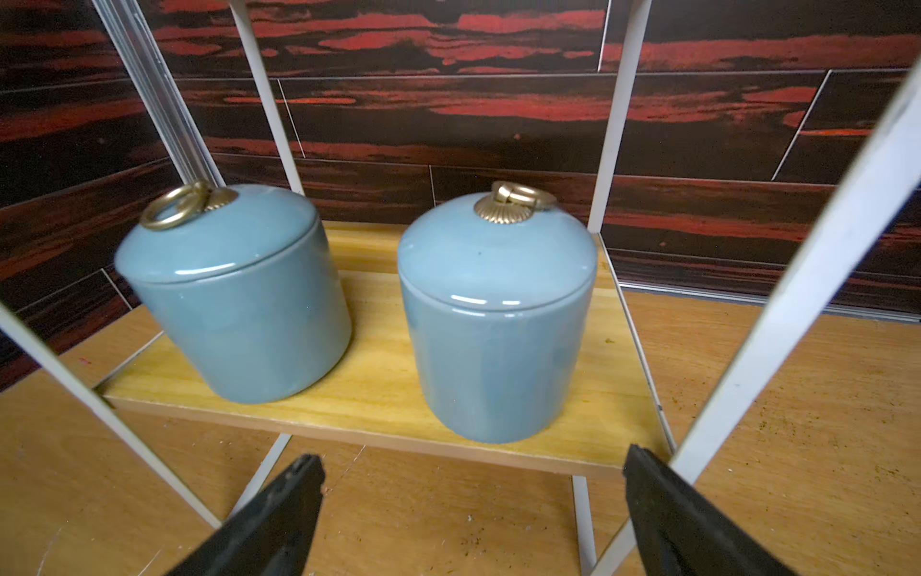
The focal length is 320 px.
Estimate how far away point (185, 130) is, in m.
0.553
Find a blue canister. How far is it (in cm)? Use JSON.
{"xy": [497, 255], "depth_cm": 10.4}
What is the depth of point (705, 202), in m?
0.430
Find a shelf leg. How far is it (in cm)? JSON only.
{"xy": [580, 500], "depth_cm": 27.0}
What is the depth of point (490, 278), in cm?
10.0
